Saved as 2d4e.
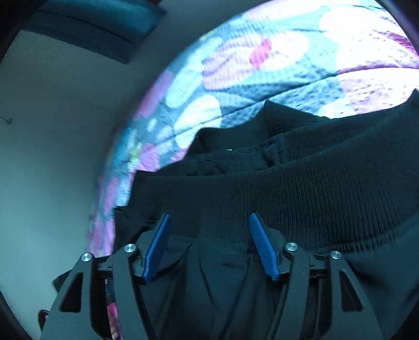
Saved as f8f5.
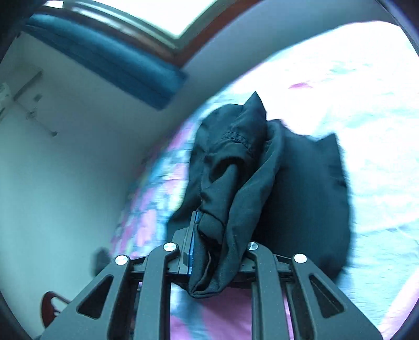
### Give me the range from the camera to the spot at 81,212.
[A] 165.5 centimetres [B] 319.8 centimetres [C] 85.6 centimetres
C

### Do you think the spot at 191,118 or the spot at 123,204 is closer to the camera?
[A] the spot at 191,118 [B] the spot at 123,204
A

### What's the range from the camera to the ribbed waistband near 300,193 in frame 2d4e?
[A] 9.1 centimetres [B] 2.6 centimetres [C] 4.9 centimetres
A

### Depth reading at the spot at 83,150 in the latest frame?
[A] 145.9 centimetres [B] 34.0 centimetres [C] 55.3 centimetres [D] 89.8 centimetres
D

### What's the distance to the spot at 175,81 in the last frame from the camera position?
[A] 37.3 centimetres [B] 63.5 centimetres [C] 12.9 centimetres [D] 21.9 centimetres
B

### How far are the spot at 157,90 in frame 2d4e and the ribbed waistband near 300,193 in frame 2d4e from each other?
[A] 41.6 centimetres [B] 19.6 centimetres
A

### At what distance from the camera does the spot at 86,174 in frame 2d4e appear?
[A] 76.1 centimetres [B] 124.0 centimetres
A

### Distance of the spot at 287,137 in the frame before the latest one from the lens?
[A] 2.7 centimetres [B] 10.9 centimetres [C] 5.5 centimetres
B

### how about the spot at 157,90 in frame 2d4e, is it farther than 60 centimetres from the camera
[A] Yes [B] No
B

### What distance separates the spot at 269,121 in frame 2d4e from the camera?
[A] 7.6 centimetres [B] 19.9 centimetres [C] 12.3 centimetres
C

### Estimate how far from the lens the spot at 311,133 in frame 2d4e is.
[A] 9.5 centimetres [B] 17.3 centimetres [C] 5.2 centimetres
A

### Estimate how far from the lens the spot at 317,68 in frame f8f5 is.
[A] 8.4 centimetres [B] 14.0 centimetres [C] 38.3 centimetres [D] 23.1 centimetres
D

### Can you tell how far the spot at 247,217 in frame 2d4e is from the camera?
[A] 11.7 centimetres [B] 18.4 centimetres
A

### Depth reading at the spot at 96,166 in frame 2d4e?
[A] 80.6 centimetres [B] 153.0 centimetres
A

